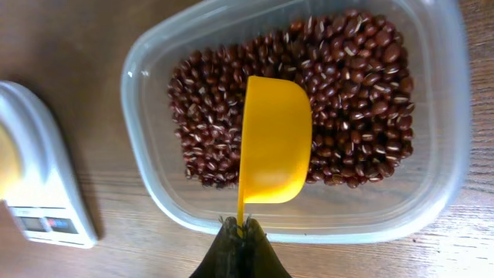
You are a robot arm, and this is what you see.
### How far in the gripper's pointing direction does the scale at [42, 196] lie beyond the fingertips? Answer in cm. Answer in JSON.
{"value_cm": 18.2}

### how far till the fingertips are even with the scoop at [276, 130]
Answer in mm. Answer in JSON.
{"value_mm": 23}

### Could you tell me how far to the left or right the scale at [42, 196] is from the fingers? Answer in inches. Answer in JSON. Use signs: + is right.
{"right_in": -10.2}

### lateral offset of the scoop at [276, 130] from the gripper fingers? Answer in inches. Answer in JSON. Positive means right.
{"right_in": 0.5}

